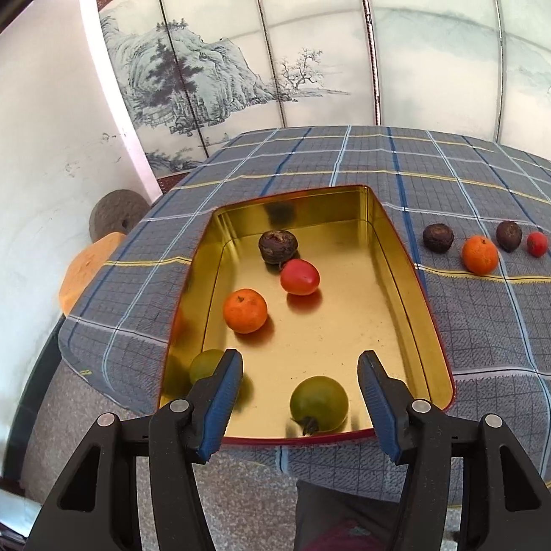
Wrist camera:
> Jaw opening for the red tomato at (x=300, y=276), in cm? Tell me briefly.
The red tomato at (x=300, y=276) is approximately 3.4 cm in width.
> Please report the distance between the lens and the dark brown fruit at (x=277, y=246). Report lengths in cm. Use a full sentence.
The depth of the dark brown fruit at (x=277, y=246) is 25.2 cm.
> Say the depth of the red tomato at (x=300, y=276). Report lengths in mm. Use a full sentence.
The camera is separated from the red tomato at (x=300, y=276) by 217 mm.
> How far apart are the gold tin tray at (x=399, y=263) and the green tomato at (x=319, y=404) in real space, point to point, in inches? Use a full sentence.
The segment joining the gold tin tray at (x=399, y=263) and the green tomato at (x=319, y=404) has a length of 5.1 in.
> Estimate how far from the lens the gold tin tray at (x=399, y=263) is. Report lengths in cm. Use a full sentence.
The gold tin tray at (x=399, y=263) lies at roughly 20.2 cm from the camera.
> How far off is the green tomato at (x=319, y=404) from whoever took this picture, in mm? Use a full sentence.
In camera coordinates, the green tomato at (x=319, y=404) has a depth of 139 mm.
